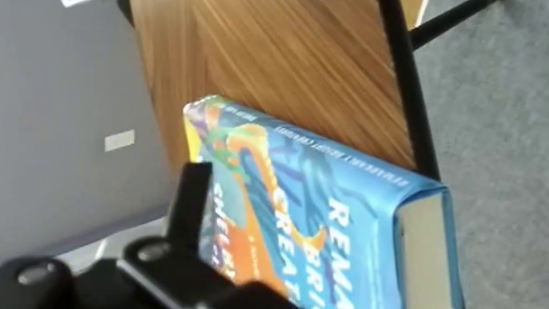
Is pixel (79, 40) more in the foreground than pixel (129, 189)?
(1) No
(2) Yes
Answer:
(2)
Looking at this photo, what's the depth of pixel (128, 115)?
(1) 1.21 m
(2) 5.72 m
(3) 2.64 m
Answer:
(3)
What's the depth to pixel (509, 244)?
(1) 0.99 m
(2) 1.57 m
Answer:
(1)
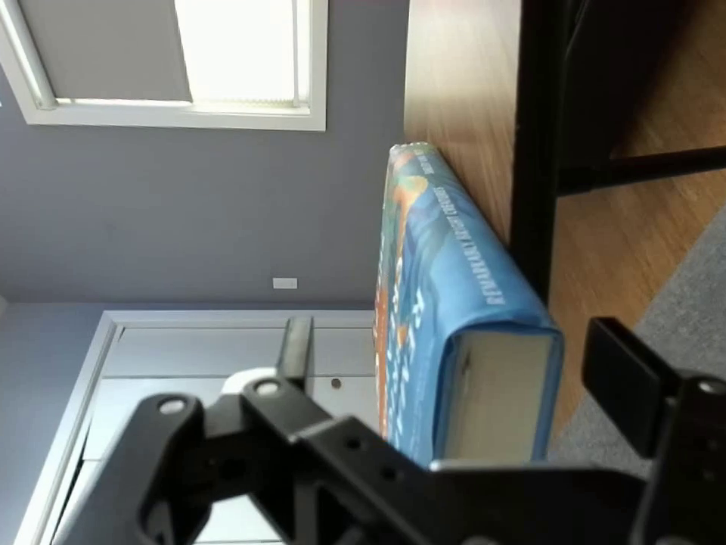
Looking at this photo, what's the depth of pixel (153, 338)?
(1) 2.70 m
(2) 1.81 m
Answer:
(1)
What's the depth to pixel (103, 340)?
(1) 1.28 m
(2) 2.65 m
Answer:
(2)
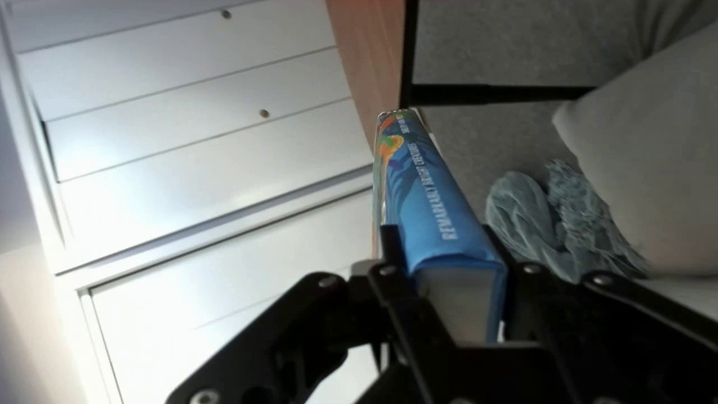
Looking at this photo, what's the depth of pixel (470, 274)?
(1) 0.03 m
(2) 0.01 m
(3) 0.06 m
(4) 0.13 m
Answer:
(4)
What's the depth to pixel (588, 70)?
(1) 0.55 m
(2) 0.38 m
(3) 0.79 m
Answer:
(3)
